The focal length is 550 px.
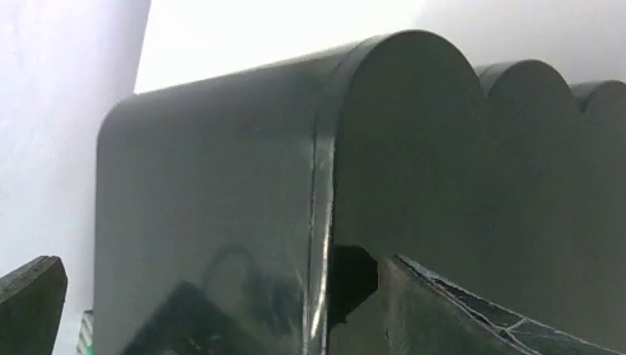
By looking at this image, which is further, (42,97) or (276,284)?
(42,97)

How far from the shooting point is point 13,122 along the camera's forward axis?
2.125 ft

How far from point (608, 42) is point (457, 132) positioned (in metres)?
0.152

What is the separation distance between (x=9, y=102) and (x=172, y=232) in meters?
0.563

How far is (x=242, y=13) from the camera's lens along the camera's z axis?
517mm

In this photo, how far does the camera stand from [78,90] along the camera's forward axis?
26.91 inches

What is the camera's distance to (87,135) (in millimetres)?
718

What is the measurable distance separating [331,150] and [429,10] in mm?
250

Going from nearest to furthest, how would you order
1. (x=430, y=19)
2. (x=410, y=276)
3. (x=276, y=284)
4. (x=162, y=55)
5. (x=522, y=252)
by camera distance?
(x=410, y=276)
(x=276, y=284)
(x=522, y=252)
(x=430, y=19)
(x=162, y=55)

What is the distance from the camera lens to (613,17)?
11.16 inches

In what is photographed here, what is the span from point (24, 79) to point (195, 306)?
58.1cm

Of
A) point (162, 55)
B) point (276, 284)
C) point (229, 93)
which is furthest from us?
point (162, 55)

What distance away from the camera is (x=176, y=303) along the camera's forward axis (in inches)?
7.31

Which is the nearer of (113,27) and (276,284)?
(276,284)

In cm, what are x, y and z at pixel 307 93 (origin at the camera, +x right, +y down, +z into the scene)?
(-0.2, -2.2, 15.0)

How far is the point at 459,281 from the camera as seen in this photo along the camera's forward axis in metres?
0.177

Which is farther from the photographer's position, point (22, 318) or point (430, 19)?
point (430, 19)

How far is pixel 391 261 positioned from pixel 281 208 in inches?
1.25

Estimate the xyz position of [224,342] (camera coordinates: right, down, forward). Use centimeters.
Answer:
(-2.7, 5.1, 16.5)

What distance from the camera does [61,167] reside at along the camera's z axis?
71.4cm

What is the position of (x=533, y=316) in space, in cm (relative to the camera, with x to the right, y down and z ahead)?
(7.6, 4.9, 20.6)

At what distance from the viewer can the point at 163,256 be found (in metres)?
0.194

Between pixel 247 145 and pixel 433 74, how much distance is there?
5.7 centimetres
